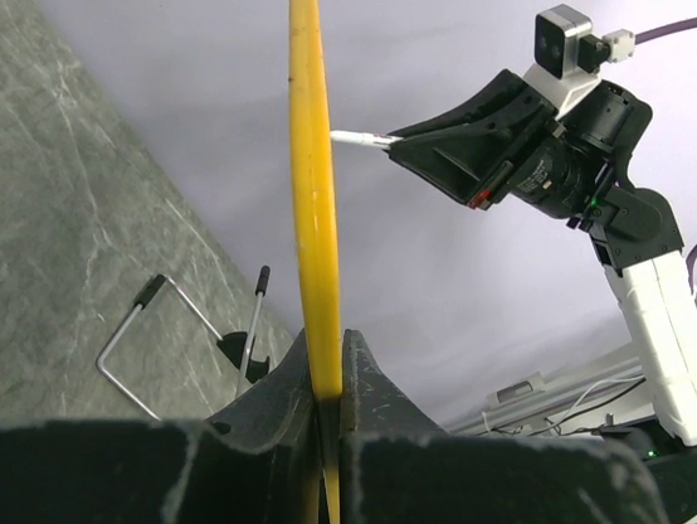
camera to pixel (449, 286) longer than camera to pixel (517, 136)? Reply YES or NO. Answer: YES.
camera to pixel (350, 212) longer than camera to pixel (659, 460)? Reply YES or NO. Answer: YES.
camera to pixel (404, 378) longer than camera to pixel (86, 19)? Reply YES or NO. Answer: YES.
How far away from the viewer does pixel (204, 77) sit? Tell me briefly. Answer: 61.6 cm from the camera.
